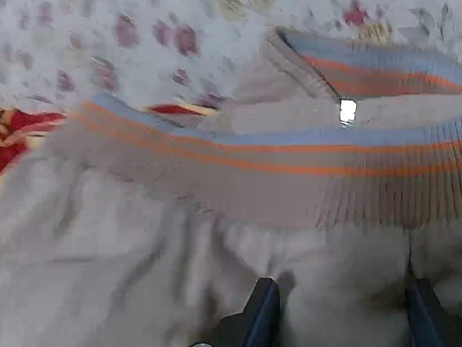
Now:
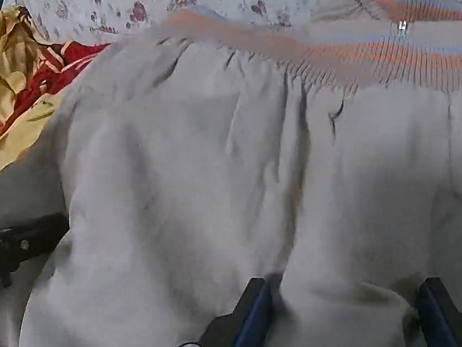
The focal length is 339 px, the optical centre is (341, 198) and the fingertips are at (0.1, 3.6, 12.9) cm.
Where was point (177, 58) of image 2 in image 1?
[72, 197]
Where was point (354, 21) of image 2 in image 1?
[286, 103]
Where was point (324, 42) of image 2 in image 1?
[248, 143]
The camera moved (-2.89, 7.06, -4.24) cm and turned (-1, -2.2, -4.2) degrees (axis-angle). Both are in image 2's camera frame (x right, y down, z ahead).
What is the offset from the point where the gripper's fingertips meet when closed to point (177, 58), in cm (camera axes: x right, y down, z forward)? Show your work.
Match in image 1: (72, 197)
Lens distortion: too large to triangulate
Depth by eye ≈ 18.3 cm
Right of the camera ≈ -10.4 cm
Down from the camera ≈ -8.9 cm
From the fingertips = (right, down, depth) − fingertips = (-10.4, -8.9, 18.3) − (0.1, 3.6, 12.9) = (-10.5, -12.5, 5.4) cm
If I closed now, would that point be between the fingertips? no
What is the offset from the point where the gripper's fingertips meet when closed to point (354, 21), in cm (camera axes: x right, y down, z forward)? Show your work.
Match in image 1: (286, 103)
Lens distortion: too large to triangulate
Depth by eye ≈ 21.5 cm
Right of the camera ≈ 0.9 cm
Down from the camera ≈ -12.5 cm
From the fingertips = (right, down, depth) − fingertips = (0.9, -12.5, 21.5) − (0.1, 3.6, 12.9) = (0.8, -16.1, 8.6) cm
If I closed now, would that point be between the fingertips? no
